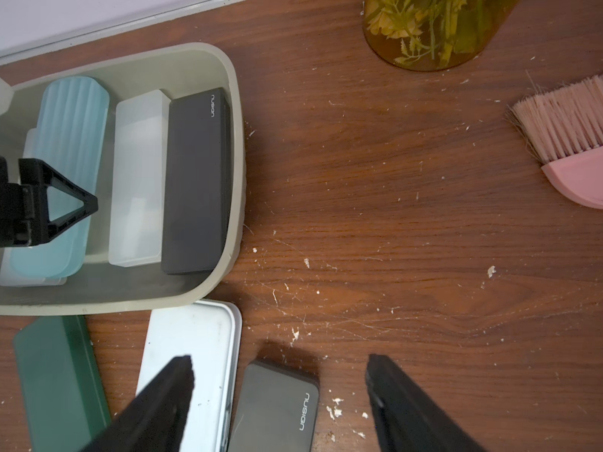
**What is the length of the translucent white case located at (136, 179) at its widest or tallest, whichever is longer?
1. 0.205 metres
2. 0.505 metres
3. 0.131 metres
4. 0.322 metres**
1

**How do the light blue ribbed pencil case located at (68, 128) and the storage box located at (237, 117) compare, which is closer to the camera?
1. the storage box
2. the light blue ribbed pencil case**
1

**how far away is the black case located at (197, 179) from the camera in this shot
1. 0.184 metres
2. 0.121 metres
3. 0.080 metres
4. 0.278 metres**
4

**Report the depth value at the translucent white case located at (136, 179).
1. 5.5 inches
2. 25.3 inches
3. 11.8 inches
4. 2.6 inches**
3

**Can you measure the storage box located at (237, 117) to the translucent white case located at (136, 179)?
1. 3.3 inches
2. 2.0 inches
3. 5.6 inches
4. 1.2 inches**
3

